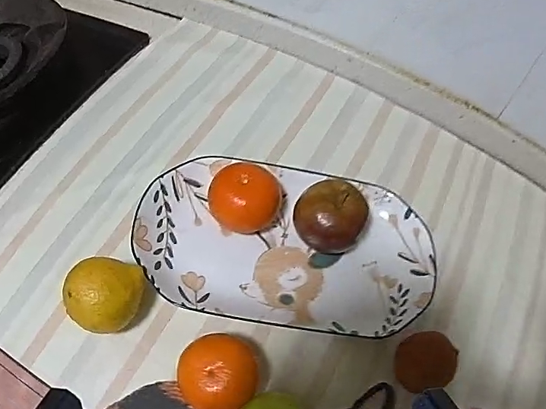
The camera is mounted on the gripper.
### Moving from the yellow fruit at (x=103, y=290) to the large orange at (x=217, y=366), does the horizontal pixel coordinate increase?
Yes

### To make the yellow fruit at (x=103, y=290) bump the large orange at (x=217, y=366) by a sideways shove, should the shove go rightward or leftward, as the camera sees it?
Rightward

### If this photo were turned upside down, which would then appear higher in it: the large orange at (x=217, y=366) or the yellow fruit at (x=103, y=290)?
The large orange

### Does the floral plate at (x=369, y=290) come before or after the image centre in a right-to-left scan?
Before

